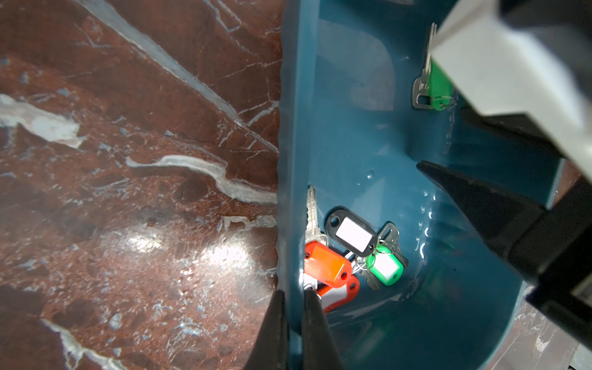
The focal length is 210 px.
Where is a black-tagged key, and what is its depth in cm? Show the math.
Position in the image: (346, 228)
Endpoints: (342, 245), (360, 218)
Size in the image = √((360 - 342)² + (245 - 218)²) = 32 px
Actual size ≈ 2.2 cm
Depth = focal length · actual size / size in the image = 210 · 2.2 / 32 = 14.4 cm
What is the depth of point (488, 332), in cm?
13.4
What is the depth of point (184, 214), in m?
0.12
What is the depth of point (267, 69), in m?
0.12
